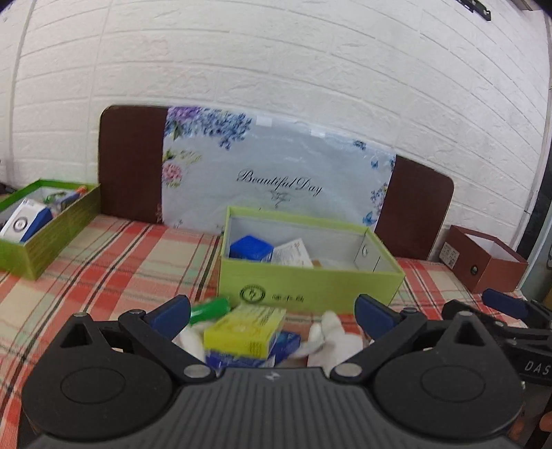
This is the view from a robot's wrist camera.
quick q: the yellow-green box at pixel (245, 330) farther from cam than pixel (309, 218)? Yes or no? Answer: No
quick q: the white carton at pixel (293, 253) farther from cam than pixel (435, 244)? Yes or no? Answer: No
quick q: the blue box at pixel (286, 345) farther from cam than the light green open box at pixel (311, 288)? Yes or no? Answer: No
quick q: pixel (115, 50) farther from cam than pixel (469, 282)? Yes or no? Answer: No
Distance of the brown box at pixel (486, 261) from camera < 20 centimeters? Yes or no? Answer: No
